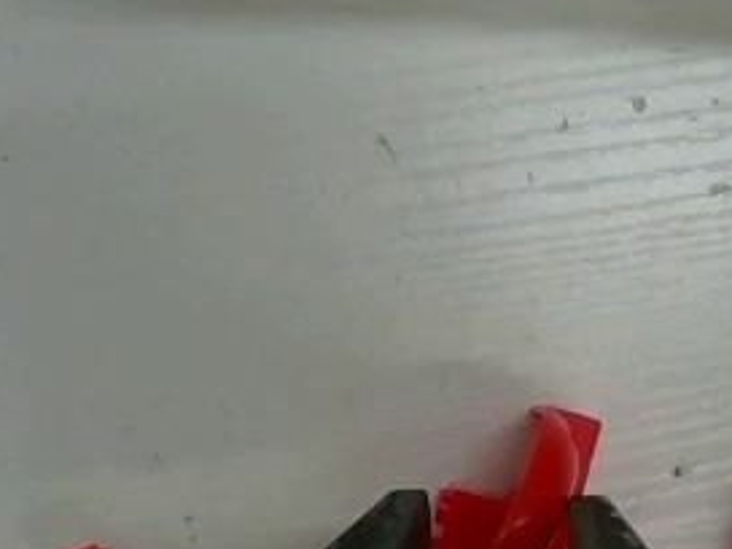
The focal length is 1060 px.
[request] Let me know the depth of the surface at (555, 426). In cm, please. Answer in a sentence.
[reply] The camera is 16.1 centimetres from the surface at (555, 426).
[request] Range to the surface at (628, 208), in cm? Tell me briefly.
[reply] Somewhere near 17.6 centimetres.
[request] depth from camera for the surface at (55, 364)
In cm, please. Tell me briefly.
[reply] Estimated at 17.9 centimetres.
[request] Tell me the distance from the camera to the surface at (114, 143). In cm, please. Tell me briefly.
[reply] Looks like 18.3 centimetres.
[request] Tell me if the surface at (95, 1) is nearer to the camera than 8 centimetres. Answer yes or no.
[reply] no
[request] What distance separates the surface at (114, 143) from the surface at (682, 394), in cm? Answer in a sentence.
[reply] It comes to 10.2 centimetres.
[request] how far is it the surface at (95, 1) to the surface at (628, 208)
In cm, please. Tell me briefly.
[reply] About 9.3 centimetres, straight-line.
